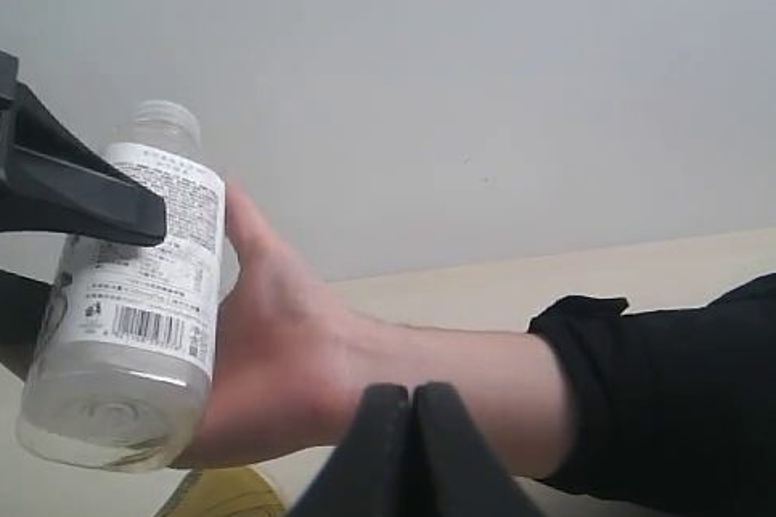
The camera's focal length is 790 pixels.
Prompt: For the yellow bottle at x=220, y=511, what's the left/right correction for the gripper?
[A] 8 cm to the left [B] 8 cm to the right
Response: [A]

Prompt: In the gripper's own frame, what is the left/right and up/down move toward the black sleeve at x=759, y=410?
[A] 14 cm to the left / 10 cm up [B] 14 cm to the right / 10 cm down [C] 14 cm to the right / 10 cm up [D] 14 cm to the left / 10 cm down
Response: [B]

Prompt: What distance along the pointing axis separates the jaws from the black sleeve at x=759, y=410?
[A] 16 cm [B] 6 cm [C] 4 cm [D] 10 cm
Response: [A]

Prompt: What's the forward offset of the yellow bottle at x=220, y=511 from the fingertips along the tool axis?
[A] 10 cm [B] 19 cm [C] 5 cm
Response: [B]

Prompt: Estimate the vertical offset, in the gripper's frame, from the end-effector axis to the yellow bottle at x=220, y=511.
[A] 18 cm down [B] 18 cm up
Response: [A]

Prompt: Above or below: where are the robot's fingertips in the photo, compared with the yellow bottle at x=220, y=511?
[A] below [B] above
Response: [B]

